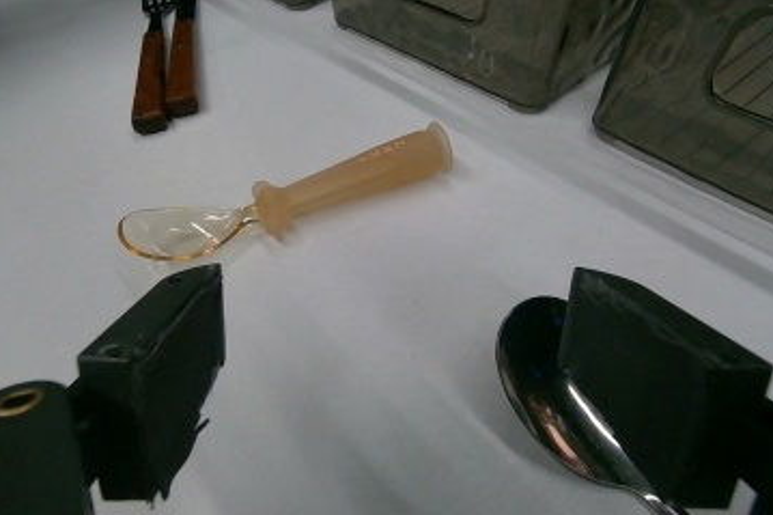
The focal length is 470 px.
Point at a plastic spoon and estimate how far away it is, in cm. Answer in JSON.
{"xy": [177, 231], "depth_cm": 18.6}
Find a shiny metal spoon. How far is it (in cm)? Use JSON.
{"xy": [563, 423], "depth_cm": 11.2}
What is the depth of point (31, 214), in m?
0.204
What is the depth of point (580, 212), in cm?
17.4
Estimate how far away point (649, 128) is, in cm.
17.9
